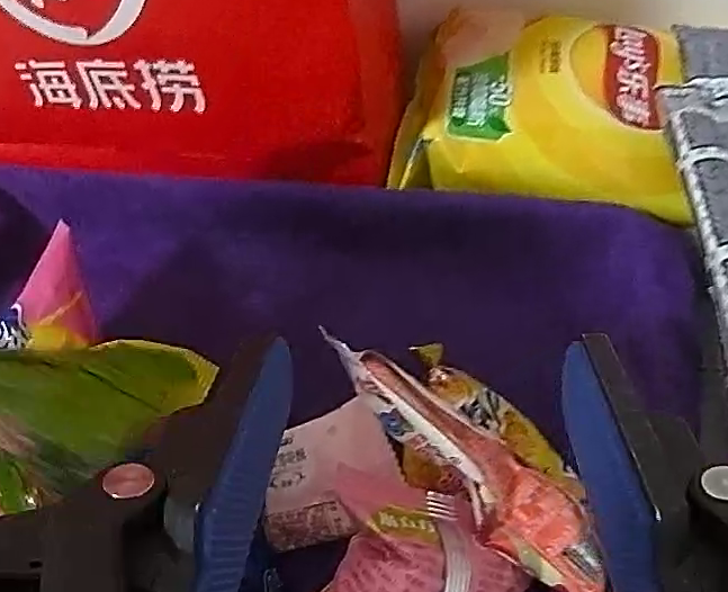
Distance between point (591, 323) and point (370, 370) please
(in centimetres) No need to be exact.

12 centimeters.

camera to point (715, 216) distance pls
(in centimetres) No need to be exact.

22 centimeters.

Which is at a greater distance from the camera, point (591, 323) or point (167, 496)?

Point (591, 323).

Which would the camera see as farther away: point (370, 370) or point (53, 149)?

Point (53, 149).

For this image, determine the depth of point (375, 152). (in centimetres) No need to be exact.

29 centimeters.

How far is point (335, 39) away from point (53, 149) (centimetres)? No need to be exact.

17 centimeters.

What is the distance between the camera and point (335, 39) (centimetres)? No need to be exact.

23 centimeters.

